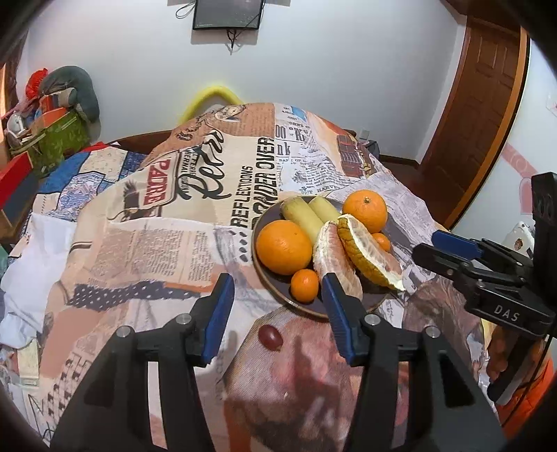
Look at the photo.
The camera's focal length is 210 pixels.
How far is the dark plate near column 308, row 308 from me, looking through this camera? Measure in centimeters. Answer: Its depth is about 20.2 centimeters.
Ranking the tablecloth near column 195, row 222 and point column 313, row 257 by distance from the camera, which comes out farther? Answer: The farther one is the tablecloth near column 195, row 222.
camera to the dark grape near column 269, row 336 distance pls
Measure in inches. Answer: Estimated at 6.8 inches.
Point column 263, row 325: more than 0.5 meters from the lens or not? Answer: No
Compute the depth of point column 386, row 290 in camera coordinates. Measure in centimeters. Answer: It's about 22.8 centimeters away.
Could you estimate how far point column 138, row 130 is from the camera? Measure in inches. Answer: Roughly 46.1 inches.
